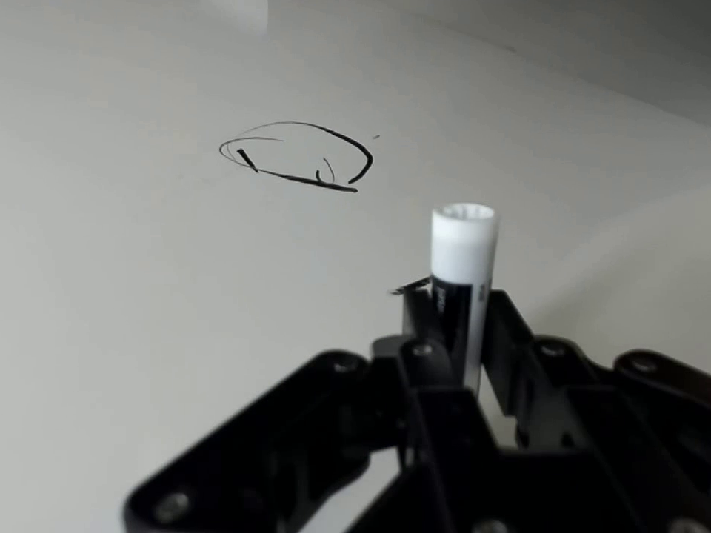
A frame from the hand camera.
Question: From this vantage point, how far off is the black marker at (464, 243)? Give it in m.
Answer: 0.145

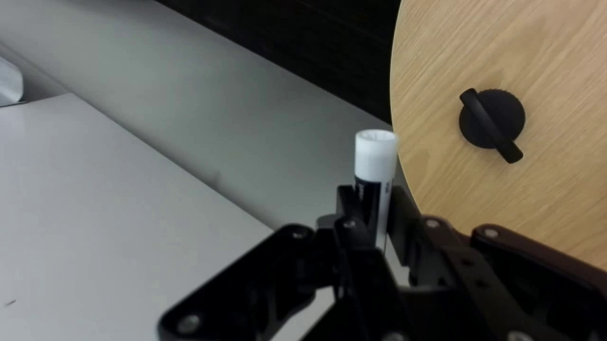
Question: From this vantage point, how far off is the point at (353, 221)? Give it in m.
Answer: 0.128

